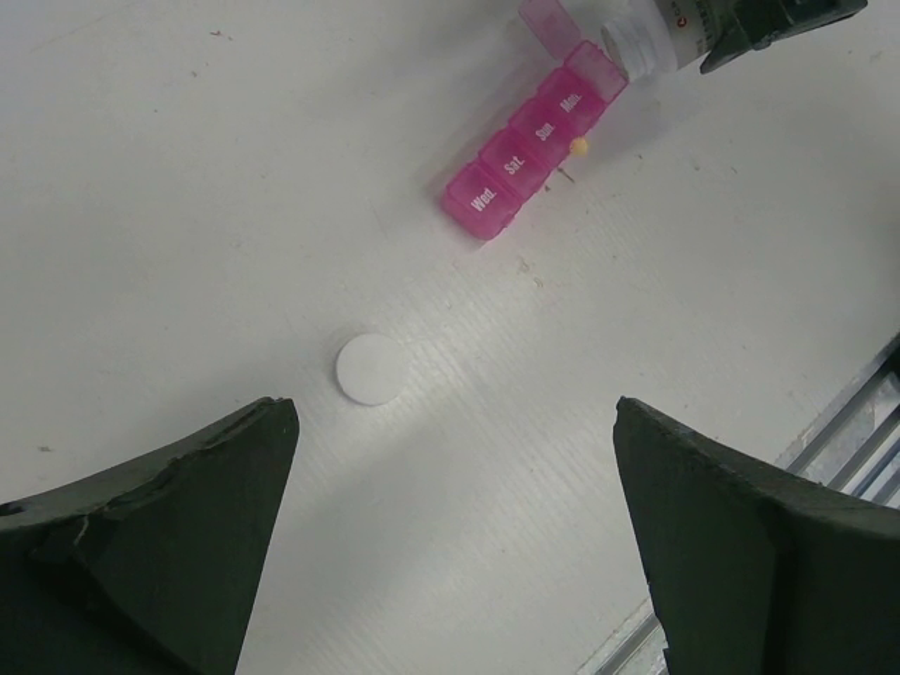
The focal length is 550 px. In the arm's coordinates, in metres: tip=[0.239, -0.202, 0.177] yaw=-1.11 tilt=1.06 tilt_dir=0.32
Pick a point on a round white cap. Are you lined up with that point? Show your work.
Round white cap: pixel (369, 371)
Going straight down, the gripper lands at: (383, 422)
Error right in the image ~ -0.009 m
Error up in the image ~ 0.028 m
Image right, in the arm's axes = (cos(yaw), sin(yaw)) = (cos(-1.11), sin(-1.11)) = (0.445, -0.896)
Image up, in the arm's axes = (-sin(yaw), cos(yaw)) = (0.896, 0.445)
Move = error right * image right + error up * image up = -0.009 * (0.445, -0.896) + 0.028 * (0.896, 0.445) = (0.021, 0.021) m
Goal = tip + move = (0.239, -0.202) + (0.021, 0.021) = (0.260, -0.181) m
Length of the move = sqrt(0.021**2 + 0.021**2) = 0.030 m
Lined up (within 0.02 m)? 0.030 >= 0.02, so no
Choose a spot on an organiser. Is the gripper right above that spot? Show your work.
Organiser: pixel (536, 141)
Going straight down, the gripper lands at: (383, 422)
Error right in the image ~ 0.080 m
Error up in the image ~ 0.161 m
Image right, in the arm's axes = (cos(yaw), sin(yaw)) = (cos(-1.11), sin(-1.11)) = (0.445, -0.896)
Image up, in the arm's axes = (-sin(yaw), cos(yaw)) = (0.896, 0.445)
Move = error right * image right + error up * image up = 0.080 * (0.445, -0.896) + 0.161 * (0.896, 0.445) = (0.180, 0.000) m
Goal = tip + move = (0.239, -0.202) + (0.180, 0.000) = (0.419, -0.202) m
Length of the move = sqrt(0.180**2 + 0.000**2) = 0.180 m
Lined up (within 0.02 m)? 0.180 >= 0.02, so no
